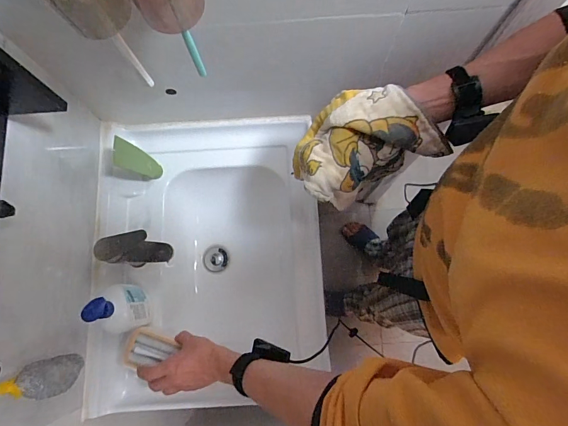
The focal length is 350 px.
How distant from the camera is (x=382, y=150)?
530 mm

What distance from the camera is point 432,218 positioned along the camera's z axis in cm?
45.2

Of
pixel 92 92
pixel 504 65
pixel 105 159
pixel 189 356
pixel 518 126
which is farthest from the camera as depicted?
pixel 105 159

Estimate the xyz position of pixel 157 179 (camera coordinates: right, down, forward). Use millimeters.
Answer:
(-297, -77, 822)

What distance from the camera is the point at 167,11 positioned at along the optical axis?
14.40 inches

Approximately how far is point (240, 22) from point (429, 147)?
1.098 ft

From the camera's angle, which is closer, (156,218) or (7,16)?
(7,16)

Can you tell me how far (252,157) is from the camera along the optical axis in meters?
0.829

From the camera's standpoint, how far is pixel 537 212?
26.8cm

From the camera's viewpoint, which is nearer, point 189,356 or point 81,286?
point 189,356

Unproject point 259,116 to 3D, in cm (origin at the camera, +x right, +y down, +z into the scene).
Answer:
(-5.6, -22.0, 80.5)

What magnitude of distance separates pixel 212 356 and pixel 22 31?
588 millimetres

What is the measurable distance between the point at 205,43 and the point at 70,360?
1.772ft

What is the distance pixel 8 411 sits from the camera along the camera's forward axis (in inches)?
20.31

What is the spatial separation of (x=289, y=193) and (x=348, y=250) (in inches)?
30.16

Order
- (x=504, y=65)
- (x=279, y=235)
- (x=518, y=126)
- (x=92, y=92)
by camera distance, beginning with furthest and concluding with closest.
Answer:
(x=279, y=235)
(x=92, y=92)
(x=504, y=65)
(x=518, y=126)

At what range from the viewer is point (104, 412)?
2.242 feet

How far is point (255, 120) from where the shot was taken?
80.8 cm

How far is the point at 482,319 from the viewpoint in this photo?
27.2 cm

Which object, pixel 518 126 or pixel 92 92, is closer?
pixel 518 126

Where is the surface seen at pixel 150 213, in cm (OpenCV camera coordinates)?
(-31.7, 0.1, 83.2)

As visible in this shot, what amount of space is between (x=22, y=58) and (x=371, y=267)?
128.9cm

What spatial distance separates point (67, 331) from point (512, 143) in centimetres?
72.7
